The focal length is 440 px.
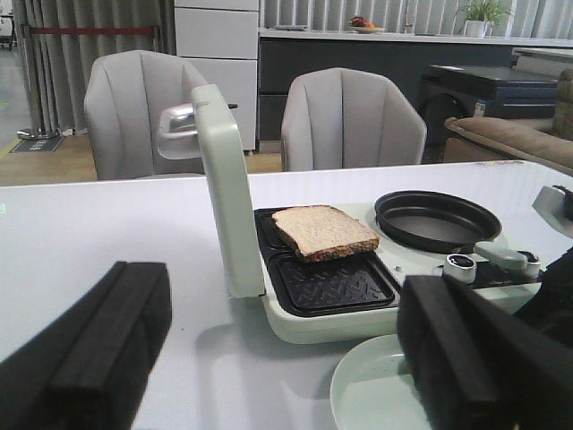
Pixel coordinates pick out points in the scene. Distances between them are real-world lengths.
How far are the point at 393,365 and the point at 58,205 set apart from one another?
60.8cm

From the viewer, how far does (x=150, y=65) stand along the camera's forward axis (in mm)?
1655

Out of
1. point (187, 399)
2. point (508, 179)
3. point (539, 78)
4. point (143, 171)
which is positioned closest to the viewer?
point (187, 399)

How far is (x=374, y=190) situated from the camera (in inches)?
35.03

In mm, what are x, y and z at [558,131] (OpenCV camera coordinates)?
(1115, -262, 1824)

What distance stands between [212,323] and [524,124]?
1.947 metres

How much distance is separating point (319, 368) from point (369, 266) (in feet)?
0.424

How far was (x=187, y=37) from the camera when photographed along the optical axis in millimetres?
3084

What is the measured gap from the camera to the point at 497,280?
0.488 m

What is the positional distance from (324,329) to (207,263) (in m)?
0.237

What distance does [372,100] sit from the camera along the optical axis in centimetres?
145.0

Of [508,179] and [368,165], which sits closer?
[508,179]

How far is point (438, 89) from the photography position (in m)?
2.339

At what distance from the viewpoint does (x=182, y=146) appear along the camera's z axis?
36.4 cm

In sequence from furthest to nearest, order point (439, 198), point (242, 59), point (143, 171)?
point (242, 59), point (143, 171), point (439, 198)

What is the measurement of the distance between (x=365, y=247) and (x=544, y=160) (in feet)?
4.253

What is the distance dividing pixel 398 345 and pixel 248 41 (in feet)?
9.827

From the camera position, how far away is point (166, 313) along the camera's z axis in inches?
3.90

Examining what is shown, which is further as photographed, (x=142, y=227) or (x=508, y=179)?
(x=508, y=179)

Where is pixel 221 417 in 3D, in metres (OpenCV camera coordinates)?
(-0.057, 0.191, 0.382)

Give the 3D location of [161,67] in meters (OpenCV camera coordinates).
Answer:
(-0.473, -0.479, 1.661)

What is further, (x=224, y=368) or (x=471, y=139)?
(x=471, y=139)

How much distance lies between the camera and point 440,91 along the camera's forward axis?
231.4 centimetres
